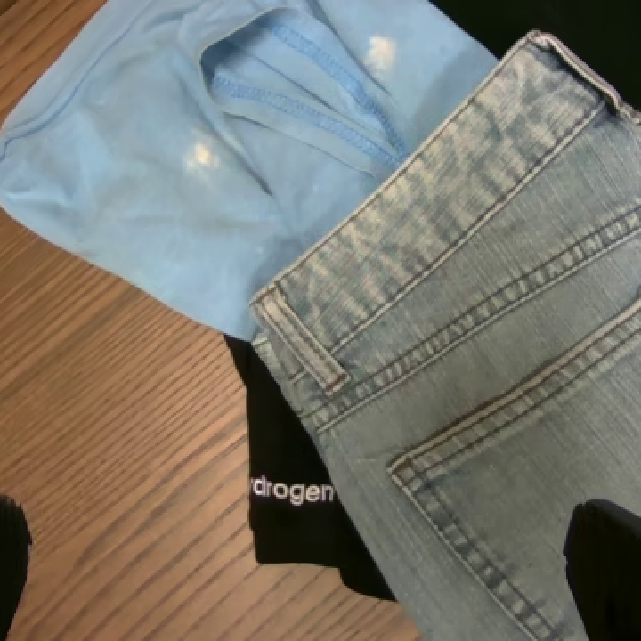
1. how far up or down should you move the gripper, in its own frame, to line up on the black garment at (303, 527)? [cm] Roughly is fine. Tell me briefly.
Move 12 centimetres down.
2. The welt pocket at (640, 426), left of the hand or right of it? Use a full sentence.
The welt pocket at (640, 426) is positioned to the gripper's right.
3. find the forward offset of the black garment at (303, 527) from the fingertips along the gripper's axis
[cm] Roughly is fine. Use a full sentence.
Projected onto the approach axis, the distance from the fingertips to the black garment at (303, 527) comes to 13 centimetres.
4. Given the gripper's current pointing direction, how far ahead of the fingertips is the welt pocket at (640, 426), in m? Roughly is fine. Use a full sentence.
Looking down the gripper's axis, the fingertips are behind the welt pocket at (640, 426) by 0.11 metres.
